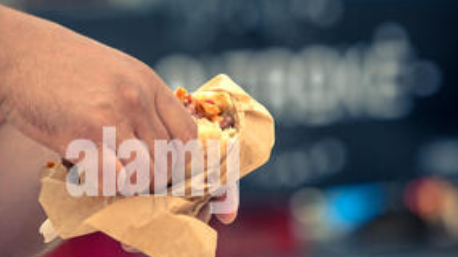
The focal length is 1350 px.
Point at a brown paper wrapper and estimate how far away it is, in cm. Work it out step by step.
Pixel: (163, 211)
Opposite edges: (45, 240), (273, 138)
Size in the image = √((273 - 45)² + (240 - 138)²) = 250 px
Physical size ≈ 16.6 cm
Distance = focal length × physical size / size in the image = 1350 × 16.6 / 250 = 89.6 cm
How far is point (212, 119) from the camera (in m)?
0.951
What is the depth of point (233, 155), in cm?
92.8
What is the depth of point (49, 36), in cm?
86.0
